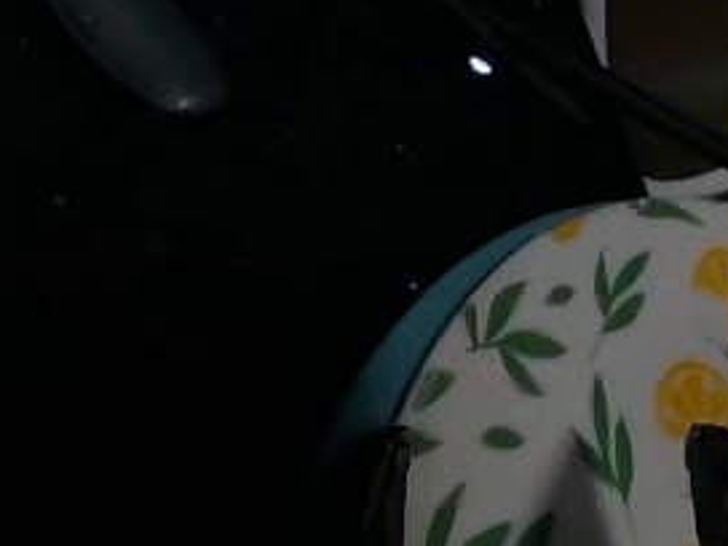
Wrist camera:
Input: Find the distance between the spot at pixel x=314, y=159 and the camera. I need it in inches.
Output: 7.3 in or so.
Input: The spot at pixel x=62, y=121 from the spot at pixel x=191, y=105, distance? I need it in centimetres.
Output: Roughly 2.1 cm.
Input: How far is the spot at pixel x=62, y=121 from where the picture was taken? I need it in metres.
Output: Depth: 0.162 m.
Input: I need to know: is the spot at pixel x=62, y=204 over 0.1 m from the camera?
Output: Yes
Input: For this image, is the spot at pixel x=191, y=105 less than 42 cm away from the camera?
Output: Yes
